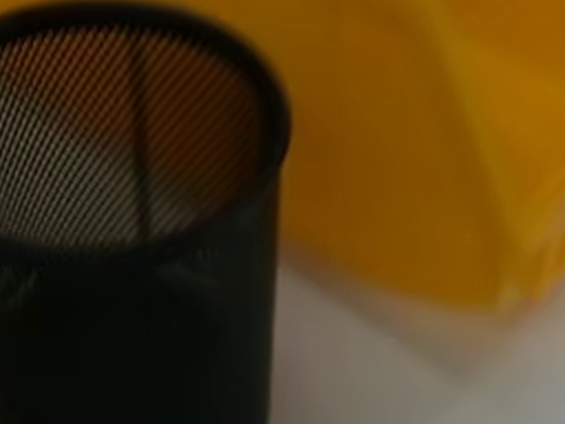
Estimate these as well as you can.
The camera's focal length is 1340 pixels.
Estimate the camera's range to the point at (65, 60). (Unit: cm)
31.0 cm

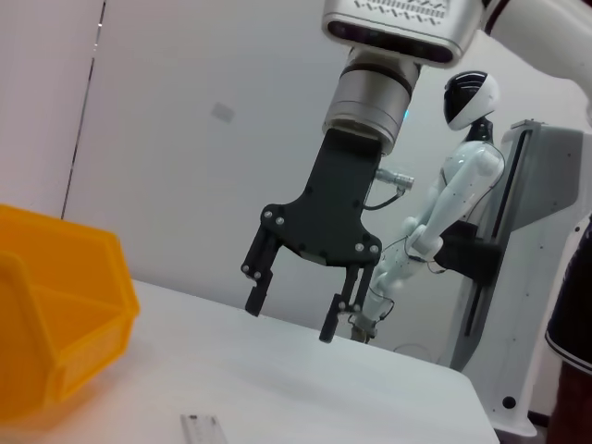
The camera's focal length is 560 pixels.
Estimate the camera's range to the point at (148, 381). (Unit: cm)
48.5 cm

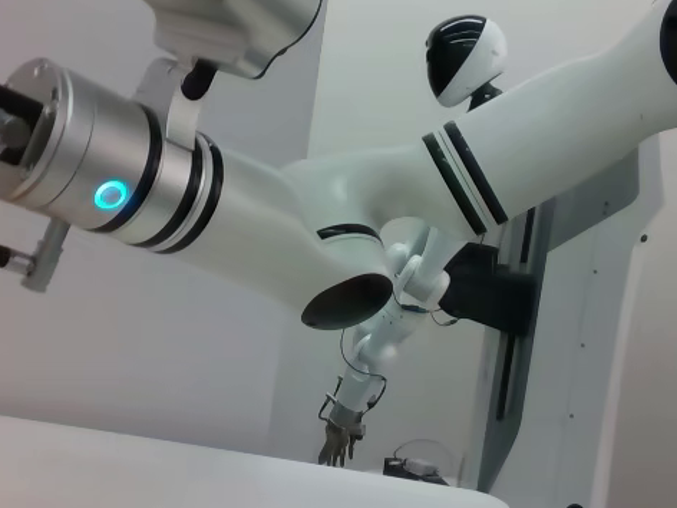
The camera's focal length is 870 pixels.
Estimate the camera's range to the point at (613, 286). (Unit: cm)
195.6 cm

